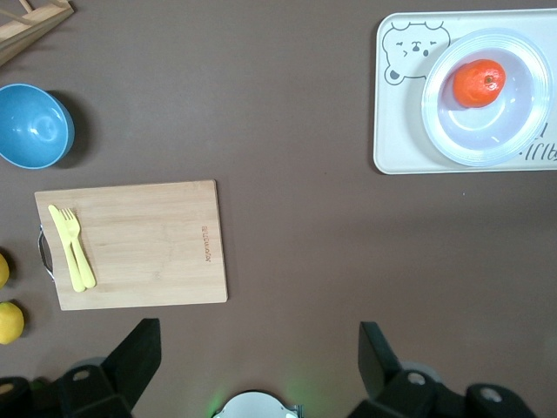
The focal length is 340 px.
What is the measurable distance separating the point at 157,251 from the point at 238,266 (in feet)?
0.508

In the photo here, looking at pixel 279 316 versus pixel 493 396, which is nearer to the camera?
pixel 493 396

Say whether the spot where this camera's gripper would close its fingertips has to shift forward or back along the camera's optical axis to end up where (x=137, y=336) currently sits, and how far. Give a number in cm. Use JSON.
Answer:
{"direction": "back", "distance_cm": 3.3}

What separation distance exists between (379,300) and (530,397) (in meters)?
0.413

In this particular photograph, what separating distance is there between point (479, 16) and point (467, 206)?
325mm

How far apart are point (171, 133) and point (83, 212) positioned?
220 mm

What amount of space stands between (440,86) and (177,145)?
1.553ft

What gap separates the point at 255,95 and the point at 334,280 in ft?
1.238

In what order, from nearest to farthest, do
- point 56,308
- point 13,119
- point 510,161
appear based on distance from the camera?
point 13,119 → point 510,161 → point 56,308

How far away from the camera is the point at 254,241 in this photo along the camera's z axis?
64.4 centimetres

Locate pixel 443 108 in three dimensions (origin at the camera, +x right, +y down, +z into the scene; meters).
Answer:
(0.287, -0.184, 0.592)

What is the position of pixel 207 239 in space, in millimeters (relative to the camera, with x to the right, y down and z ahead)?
(-137, 51, 629)

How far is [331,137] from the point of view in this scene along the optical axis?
1.978ft

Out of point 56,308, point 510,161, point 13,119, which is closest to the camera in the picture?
point 13,119

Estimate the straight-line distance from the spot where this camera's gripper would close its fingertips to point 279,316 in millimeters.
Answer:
535

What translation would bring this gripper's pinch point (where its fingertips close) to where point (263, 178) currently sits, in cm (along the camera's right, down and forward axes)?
(-2.3, -12.5, 45.4)

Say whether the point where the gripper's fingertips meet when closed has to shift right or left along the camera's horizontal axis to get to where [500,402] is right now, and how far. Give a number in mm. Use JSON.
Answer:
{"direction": "right", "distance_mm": 71}

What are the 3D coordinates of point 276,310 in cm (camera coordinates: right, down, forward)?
(-1.0, 19.6, 67.6)

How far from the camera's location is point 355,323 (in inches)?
26.87

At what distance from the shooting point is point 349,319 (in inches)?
26.79

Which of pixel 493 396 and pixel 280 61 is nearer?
pixel 493 396

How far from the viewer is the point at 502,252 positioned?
0.650 meters

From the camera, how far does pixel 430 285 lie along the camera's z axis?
0.664 m

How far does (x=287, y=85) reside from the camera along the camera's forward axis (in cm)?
58.3

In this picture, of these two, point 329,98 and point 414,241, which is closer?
point 329,98

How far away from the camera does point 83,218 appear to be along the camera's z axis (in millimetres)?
618

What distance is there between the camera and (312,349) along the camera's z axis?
0.696 metres
